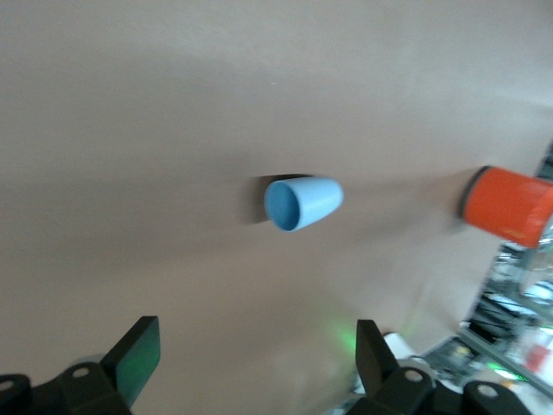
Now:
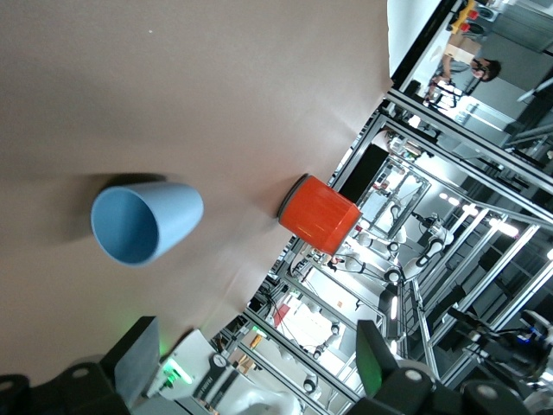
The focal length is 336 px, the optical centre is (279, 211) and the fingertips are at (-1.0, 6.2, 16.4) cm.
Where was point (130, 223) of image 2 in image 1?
[290, 207]
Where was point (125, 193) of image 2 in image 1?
[282, 184]
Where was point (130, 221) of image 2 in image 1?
[290, 205]
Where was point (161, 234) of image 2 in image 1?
[303, 210]
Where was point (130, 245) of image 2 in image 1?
[290, 220]
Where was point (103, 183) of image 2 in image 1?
[268, 181]
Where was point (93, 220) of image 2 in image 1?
[266, 207]
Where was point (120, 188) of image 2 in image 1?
[278, 181]
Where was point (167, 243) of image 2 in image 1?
[308, 217]
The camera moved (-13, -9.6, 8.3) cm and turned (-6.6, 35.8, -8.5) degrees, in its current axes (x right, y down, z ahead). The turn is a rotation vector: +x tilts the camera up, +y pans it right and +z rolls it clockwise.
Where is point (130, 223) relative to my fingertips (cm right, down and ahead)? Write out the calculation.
Match in image 1: (290, 207)
Lens distortion: small
Without the rotation = (290, 207) rotated by (6.6, -35.8, 8.5) degrees = (57, 146)
Parallax in y = 146 - 223 = -77 px
Pixels from centre = 146 - 211 = -65 px
Depth = (focal length · move down - pixels from centre · move ahead) / parallax = (336 · (-9.6) - (-65) · 8.3) / (-77) = (-3225.6 - (-539.5)) / (-77) = -2686.1 / (-77) = 34.9 cm
Right of the camera = (x - centre x) · depth / focal length = (130 - 279) · 34.9 / 336 = -15.5 cm
Down from the camera = (y - centre y) · depth / focal length = (223 - 211) · 34.9 / 336 = 1.2 cm
Offset = (right, down, depth) - fingertips = (-15.5, 1.2, 34.9) - (-1.0, 6.2, 16.4) = (-14.5, -5.0, 18.5) cm
Between the fingers? no
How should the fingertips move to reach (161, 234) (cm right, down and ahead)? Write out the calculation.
Match in image 1: (303, 210)
Lens distortion: small
Without the rotation = (303, 210) rotated by (6.6, -35.8, 8.5) degrees = (75, 153)
Parallax in x = 75 - 161 = -86 px
Pixels from centre = 75 - 279 = -204 px
Depth = (focal length · move right - pixels from centre · move ahead) / parallax = (336 · (-13) - (-204) · 8.3) / (-86) = (-4368 - (-1693.2)) / (-86) = -2674.8 / (-86) = 31.1 cm
Right of the camera = (x - centre x) · depth / focal length = (161 - 279) · 31.1 / 336 = -10.9 cm
Down from the camera = (y - centre y) · depth / focal length = (234 - 211) · 31.1 / 336 = 2.1 cm
Offset = (right, down, depth) - fingertips = (-10.9, 2.1, 31.1) - (-1.0, 6.2, 16.4) = (-9.9, -4.1, 14.7) cm
Between the fingers? no
